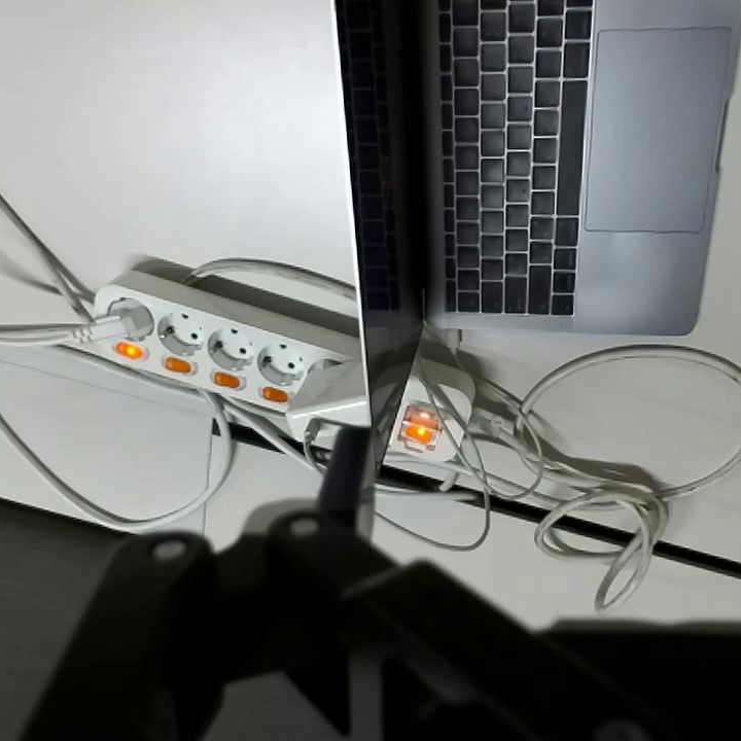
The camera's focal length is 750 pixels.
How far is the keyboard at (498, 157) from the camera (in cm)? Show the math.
Actual size ≈ 9.8 cm
Endpoints: (444, 157), (581, 157)
Apparent size = 581 - 444 = 137 px
Depth = focal length · actual size / apparent size = 750 · 9.8 / 137 = 53.6 cm
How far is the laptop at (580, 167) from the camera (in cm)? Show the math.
Actual size ≈ 20.8 cm
Endpoints: (424, 167), (717, 167)
Apparent size = 717 - 424 = 293 px
Depth = focal length · actual size / apparent size = 750 · 20.8 / 293 = 53.2 cm
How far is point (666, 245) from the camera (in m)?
0.561
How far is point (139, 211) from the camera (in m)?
0.613
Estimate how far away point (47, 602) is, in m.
0.741
